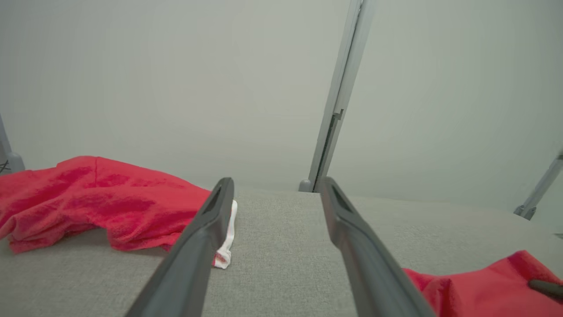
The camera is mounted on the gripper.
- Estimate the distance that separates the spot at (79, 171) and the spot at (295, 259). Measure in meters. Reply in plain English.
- Roughly 0.291 meters.
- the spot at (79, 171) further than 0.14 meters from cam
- yes
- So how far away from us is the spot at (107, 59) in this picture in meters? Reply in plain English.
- 0.567 meters from the camera.
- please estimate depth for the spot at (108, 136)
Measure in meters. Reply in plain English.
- Roughly 0.656 meters.
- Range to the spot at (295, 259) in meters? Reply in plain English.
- Somewhere near 0.271 meters.
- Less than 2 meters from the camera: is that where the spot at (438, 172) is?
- yes
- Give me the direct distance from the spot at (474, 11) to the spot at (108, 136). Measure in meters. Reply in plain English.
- It's about 1.172 meters.
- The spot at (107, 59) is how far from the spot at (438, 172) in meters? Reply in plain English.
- The distance is about 1.163 meters.
